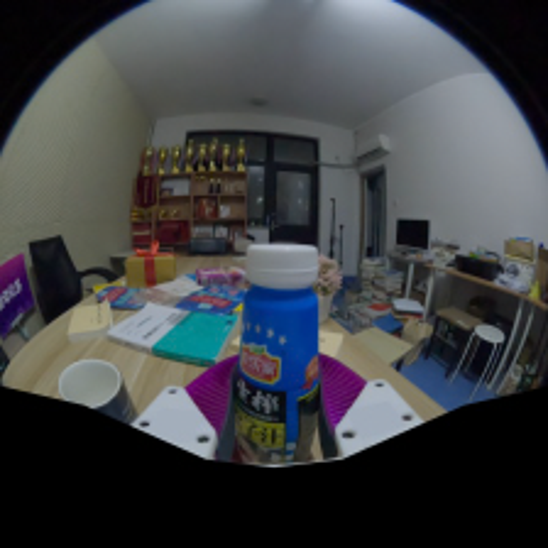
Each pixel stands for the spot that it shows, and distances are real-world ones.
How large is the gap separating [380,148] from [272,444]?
3506 millimetres

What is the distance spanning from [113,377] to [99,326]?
32.0 centimetres

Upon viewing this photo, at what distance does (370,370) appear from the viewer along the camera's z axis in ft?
1.03

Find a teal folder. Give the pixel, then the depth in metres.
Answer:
[196, 333], 0.405 metres

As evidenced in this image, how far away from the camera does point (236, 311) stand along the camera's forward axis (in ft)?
1.74

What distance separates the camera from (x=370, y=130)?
2852 mm

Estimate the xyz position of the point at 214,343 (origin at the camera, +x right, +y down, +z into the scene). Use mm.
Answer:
(-114, 133, 374)

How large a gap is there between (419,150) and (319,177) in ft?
6.42

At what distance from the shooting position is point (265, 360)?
0.10m

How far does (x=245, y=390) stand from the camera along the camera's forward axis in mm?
105

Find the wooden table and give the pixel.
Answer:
[50, 353]

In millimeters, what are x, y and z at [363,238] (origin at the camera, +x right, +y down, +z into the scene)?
(1691, -658, 3841)

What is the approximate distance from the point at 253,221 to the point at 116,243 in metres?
2.19

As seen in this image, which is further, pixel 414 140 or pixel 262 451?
pixel 414 140

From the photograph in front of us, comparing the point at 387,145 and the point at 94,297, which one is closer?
the point at 94,297

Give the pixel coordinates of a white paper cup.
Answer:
[94, 385]

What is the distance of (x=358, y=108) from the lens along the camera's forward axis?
249.8 cm

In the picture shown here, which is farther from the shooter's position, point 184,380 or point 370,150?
point 370,150

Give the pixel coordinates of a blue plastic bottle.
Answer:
(280, 343)

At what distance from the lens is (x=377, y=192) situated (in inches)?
127.70

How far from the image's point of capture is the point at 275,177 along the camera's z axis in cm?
338.0
